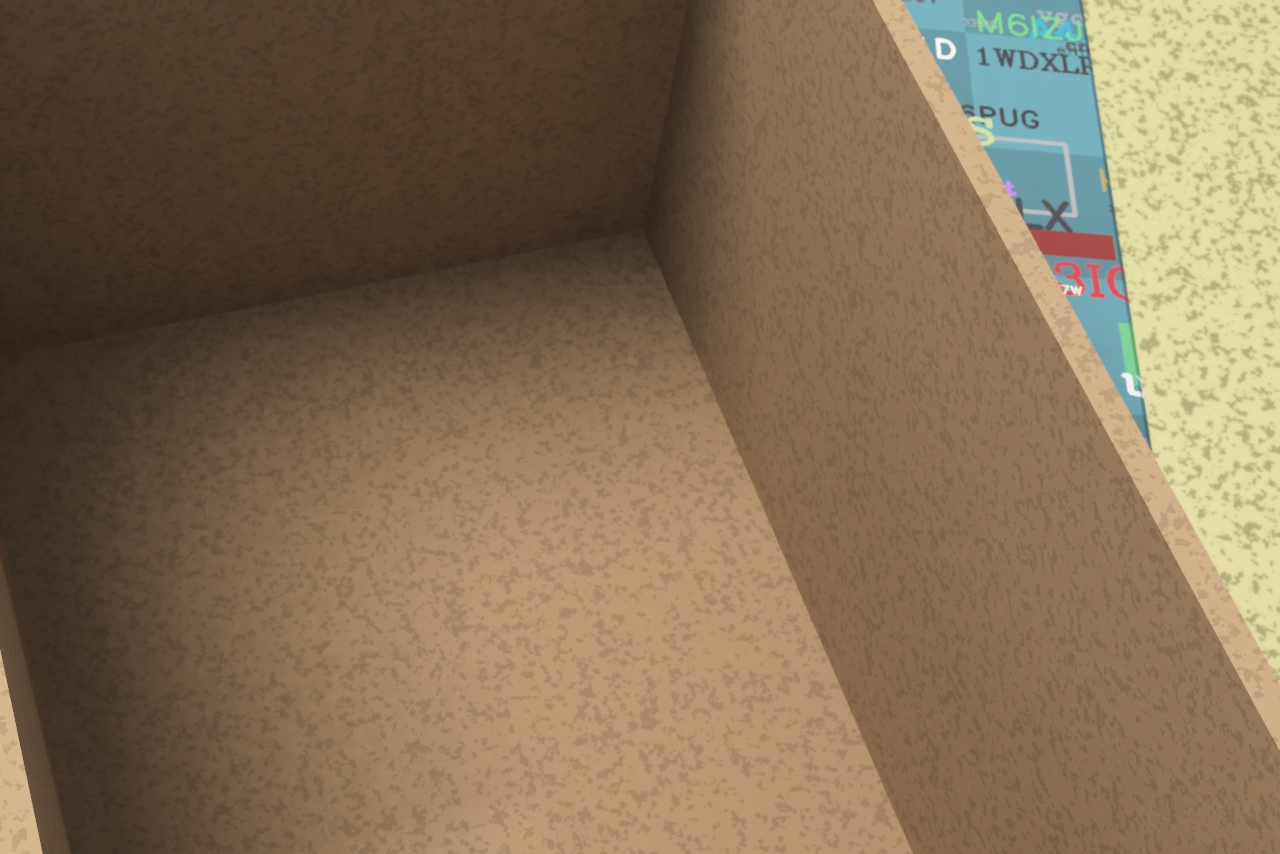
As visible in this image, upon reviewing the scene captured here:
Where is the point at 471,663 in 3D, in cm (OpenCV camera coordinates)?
(-4.1, 5.8, 50.5)

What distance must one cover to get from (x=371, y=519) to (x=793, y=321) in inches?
4.75

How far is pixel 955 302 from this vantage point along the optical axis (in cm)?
40.6

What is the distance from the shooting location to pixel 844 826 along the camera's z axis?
0.494 m

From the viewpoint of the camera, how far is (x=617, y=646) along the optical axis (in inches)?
20.19

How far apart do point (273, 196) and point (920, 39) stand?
0.615 ft

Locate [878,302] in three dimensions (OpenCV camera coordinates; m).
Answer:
(0.051, -0.027, 0.441)

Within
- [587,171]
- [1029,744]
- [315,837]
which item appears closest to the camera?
[1029,744]

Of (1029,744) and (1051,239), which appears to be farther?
(1051,239)

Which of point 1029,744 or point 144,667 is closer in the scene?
point 1029,744

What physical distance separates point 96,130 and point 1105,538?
25.4 centimetres

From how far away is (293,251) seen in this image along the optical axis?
1.776 ft

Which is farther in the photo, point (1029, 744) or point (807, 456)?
point (807, 456)

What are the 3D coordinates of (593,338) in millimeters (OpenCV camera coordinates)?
(-13, -24, 564)

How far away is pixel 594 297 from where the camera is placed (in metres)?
0.572

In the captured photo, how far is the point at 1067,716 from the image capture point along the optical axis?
398mm

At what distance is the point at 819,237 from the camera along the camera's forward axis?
464mm

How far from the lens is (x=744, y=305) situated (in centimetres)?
52.1

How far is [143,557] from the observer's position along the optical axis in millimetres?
510

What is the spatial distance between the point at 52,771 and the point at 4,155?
5.58 inches

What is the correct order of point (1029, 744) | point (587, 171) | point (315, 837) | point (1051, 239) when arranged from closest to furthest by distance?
point (1029, 744) → point (315, 837) → point (587, 171) → point (1051, 239)

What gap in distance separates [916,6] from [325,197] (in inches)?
8.84

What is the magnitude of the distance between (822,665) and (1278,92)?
1.193m
